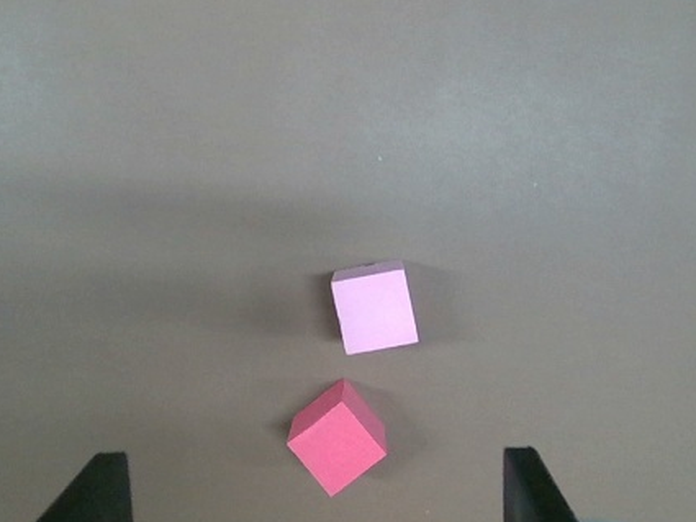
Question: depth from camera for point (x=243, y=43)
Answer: 0.536 m

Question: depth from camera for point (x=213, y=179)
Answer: 0.556 m

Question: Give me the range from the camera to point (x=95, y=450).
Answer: 0.601 m

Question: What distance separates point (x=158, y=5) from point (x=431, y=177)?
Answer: 0.278 m

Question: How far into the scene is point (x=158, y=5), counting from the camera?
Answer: 0.534 m

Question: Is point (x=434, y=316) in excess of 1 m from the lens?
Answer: nope

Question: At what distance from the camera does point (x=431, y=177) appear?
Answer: 0.546 m

